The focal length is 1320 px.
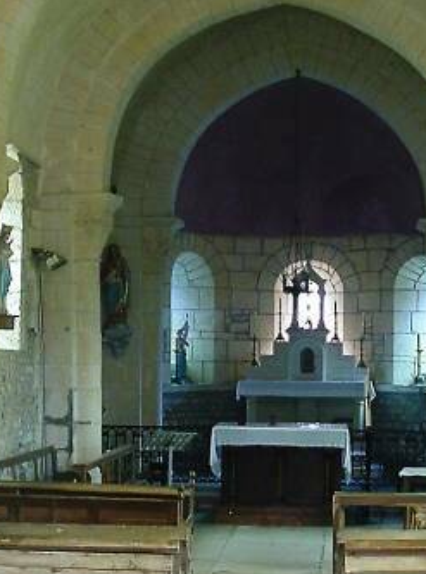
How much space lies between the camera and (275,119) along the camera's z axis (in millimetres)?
23144

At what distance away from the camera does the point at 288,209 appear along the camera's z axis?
75.9 feet

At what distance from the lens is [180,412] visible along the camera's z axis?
21.8 metres

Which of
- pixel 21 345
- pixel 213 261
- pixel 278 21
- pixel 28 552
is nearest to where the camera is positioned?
pixel 28 552

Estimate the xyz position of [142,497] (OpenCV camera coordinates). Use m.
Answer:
(-0.58, 1.72, 10.89)

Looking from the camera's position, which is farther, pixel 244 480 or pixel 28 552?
pixel 244 480

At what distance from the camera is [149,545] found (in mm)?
8294

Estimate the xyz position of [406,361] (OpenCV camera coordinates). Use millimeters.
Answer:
(3324, 1277, 22606)

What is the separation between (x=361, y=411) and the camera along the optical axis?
19199 mm

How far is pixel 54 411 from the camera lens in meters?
14.5

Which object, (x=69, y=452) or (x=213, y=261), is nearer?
(x=69, y=452)

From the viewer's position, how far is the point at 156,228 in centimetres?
1880

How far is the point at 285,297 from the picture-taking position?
23.0 m

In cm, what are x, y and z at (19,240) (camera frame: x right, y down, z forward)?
(-195, -47, 1359)

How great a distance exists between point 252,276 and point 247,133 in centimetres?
253

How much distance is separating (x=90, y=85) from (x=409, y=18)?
11.7ft

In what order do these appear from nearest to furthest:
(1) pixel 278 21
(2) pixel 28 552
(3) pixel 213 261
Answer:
(2) pixel 28 552 < (1) pixel 278 21 < (3) pixel 213 261

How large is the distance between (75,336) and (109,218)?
1384mm

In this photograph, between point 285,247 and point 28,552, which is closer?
point 28,552

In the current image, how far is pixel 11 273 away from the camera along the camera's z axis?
42.8ft

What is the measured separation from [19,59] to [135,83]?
10.1ft

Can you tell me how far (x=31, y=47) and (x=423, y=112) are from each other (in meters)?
7.88

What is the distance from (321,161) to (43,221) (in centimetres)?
958
